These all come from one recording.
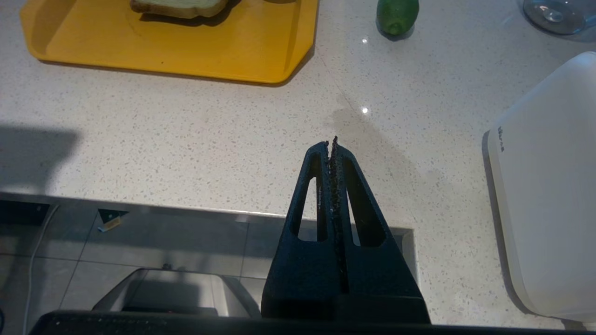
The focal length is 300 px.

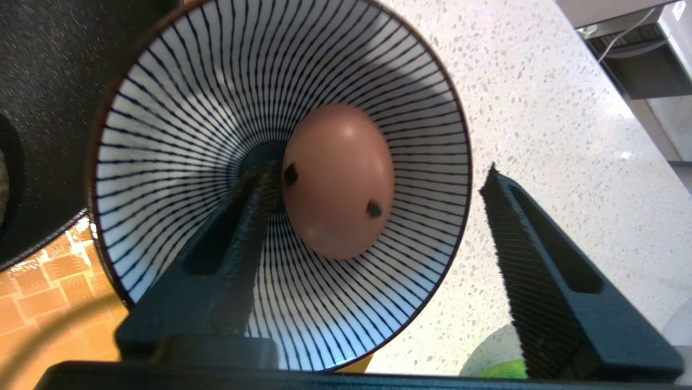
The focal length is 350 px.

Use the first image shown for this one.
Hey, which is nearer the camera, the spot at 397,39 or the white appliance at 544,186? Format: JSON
{"estimate": "white appliance at 544,186"}
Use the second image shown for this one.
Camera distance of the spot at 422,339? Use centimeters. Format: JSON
{"estimate_cm": 20.0}
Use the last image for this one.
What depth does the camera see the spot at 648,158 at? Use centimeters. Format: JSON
{"estimate_cm": 29.8}
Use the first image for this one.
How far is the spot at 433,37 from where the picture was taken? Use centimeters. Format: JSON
{"estimate_cm": 47.6}
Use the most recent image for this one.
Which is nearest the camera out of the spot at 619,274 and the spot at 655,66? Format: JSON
{"estimate": "spot at 619,274"}
